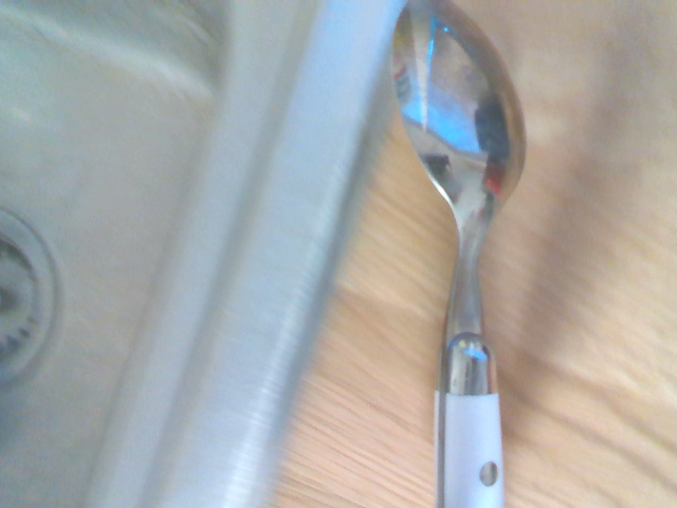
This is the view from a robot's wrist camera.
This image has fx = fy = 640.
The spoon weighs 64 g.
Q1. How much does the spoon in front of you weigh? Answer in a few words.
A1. 64 g

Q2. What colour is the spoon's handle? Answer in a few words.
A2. White, with metal parts

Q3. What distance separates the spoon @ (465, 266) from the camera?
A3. 167 mm

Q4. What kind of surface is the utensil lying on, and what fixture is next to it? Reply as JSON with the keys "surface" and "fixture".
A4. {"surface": "light wood-grain countertop", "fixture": "metal sink"}

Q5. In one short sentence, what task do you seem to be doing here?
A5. I seem to be handling a spoon beside a sink, perhaps to pick it up or put it down.

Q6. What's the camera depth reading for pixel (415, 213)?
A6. 171 mm

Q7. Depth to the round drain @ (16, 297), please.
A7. 381 mm

